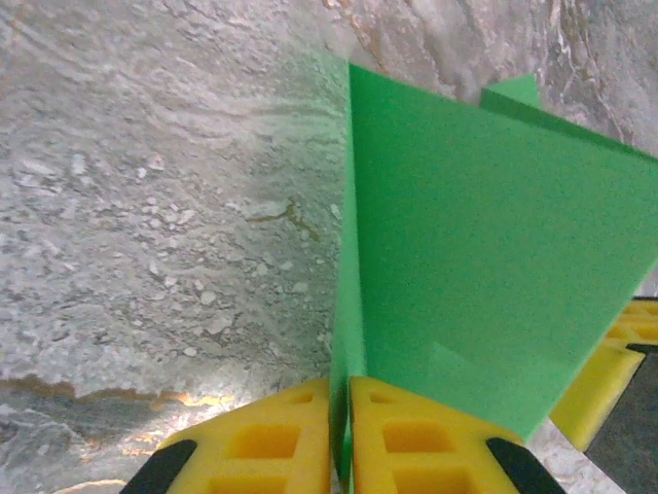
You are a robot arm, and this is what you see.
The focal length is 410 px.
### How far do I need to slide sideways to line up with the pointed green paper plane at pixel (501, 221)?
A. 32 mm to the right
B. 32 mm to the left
A. 32 mm to the right

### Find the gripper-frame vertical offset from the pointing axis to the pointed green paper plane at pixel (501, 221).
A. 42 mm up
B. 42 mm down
A. 42 mm up

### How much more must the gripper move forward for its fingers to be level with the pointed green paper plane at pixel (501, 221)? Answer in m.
0.007 m

